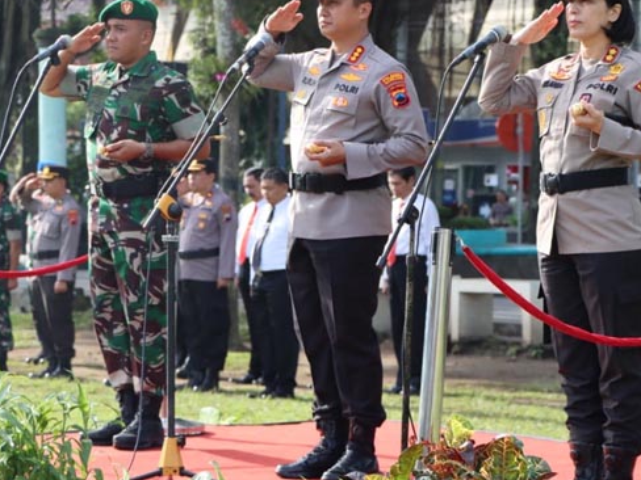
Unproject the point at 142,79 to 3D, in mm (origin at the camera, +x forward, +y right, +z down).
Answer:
(6629, -793, -717)

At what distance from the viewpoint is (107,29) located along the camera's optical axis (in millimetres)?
6657

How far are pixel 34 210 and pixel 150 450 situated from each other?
273 inches

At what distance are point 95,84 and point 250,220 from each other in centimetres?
583

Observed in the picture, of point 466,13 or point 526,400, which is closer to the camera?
point 526,400

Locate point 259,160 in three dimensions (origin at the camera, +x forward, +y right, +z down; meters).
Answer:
(23.64, -0.97, -1.26)

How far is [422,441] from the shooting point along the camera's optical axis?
4.24 metres

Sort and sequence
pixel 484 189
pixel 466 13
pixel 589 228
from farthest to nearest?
pixel 484 189
pixel 466 13
pixel 589 228

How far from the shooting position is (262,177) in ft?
39.6

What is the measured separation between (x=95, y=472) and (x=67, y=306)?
320 inches

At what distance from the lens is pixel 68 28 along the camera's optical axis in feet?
74.7

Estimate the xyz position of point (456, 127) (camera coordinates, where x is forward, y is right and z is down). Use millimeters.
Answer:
(35903, 3282, -2711)

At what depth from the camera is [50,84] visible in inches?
266

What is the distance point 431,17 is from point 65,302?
24.5 feet

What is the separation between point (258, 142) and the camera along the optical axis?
23.5m

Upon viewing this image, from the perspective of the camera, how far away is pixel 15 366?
43.8 feet

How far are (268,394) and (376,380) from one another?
5.37 metres

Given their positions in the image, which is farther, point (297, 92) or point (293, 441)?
point (293, 441)

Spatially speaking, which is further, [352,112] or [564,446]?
[564,446]

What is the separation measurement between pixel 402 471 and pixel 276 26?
7.68ft

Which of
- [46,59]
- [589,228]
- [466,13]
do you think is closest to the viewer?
[589,228]

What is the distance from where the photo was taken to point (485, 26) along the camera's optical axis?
74.8ft

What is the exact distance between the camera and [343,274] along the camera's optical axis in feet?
19.1
